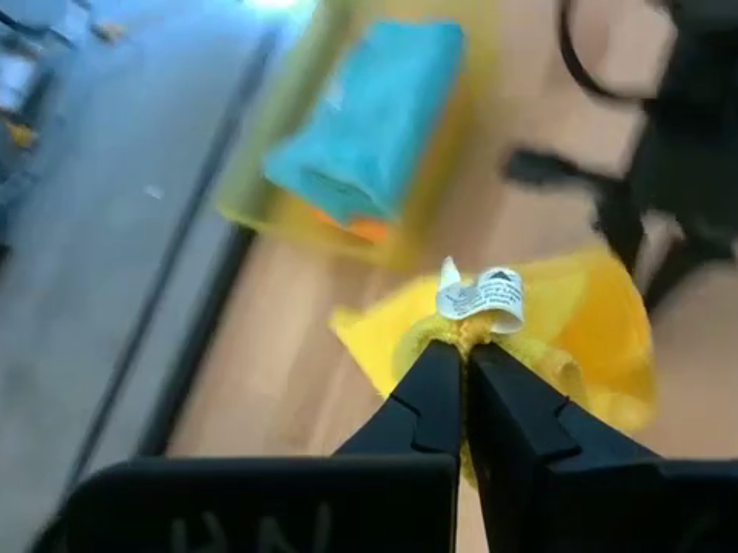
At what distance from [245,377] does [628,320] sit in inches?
15.22

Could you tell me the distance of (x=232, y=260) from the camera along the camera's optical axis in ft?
1.662

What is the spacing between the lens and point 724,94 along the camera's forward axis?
193mm

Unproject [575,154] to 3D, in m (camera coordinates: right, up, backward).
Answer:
(0.165, 0.097, -0.382)

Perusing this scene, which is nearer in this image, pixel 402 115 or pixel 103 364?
pixel 402 115

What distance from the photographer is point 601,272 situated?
0.130 meters

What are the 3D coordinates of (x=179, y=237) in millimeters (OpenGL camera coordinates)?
(-728, 151, -1996)

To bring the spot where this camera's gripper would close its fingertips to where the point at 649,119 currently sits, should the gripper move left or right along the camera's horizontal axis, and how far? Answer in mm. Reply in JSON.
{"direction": "right", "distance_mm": 111}

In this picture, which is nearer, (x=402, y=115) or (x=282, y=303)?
(x=402, y=115)

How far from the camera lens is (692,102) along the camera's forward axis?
0.201 m

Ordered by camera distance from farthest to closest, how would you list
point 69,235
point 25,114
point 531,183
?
point 25,114
point 69,235
point 531,183

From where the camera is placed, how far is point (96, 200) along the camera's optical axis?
2.354 metres

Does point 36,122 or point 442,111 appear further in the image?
point 36,122

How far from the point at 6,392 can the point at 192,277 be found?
1008 mm

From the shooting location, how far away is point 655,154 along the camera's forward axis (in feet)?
0.714

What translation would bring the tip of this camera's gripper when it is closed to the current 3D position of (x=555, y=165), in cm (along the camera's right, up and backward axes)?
(7.8, 7.9, -14.6)

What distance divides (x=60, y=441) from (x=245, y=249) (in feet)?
6.021

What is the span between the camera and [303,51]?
0.481 metres

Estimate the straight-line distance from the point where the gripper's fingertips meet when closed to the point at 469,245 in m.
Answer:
0.303

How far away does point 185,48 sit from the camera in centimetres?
245.8

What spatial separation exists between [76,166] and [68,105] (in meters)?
0.504

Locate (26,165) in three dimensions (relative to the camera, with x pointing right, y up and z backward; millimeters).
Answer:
(-1788, 585, -2774)

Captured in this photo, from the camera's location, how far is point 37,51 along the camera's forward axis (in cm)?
295.5

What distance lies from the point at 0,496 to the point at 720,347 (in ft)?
7.973

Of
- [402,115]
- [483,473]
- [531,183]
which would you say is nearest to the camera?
[483,473]

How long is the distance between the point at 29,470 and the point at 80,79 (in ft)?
6.673

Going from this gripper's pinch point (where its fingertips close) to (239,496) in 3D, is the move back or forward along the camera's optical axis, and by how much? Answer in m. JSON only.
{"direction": "back", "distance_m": 0.072}
